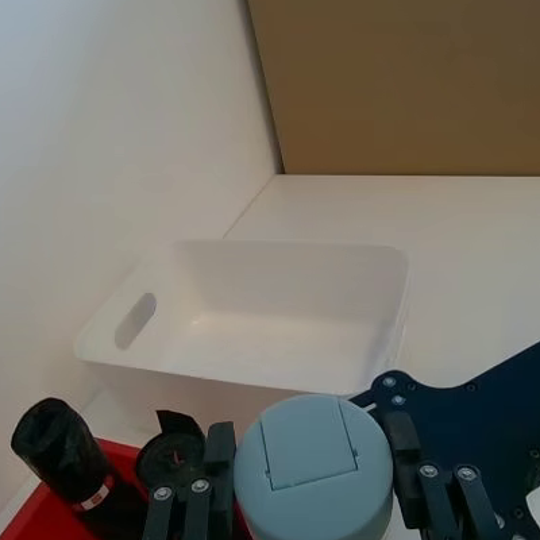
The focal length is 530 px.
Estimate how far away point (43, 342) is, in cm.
54.1
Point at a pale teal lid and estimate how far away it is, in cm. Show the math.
Location: (309, 466)
Edges: (234, 478), (390, 466)
Apparent size = sqrt((390 - 234)^2 + (478 - 466)^2) = 156 px
True size: about 4.9 cm
Distance = focal length * true size / apparent size = 530 * 4.9 / 156 = 16.6 cm
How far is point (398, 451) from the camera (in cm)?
16.5
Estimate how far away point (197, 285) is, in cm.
64.9
